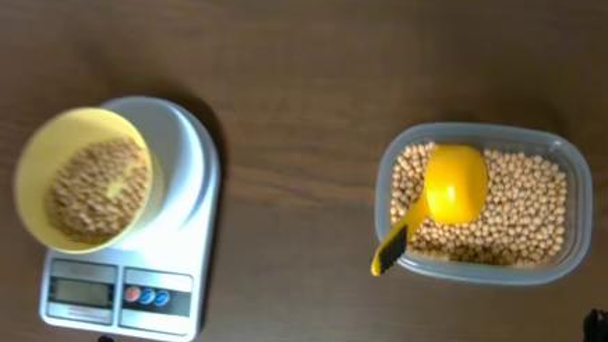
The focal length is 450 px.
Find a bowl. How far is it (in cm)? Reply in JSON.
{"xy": [84, 126], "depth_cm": 38.7}
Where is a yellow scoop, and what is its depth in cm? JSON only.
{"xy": [455, 180], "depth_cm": 33.3}
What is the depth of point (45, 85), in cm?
47.5
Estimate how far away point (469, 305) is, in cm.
40.2
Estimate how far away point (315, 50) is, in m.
0.45
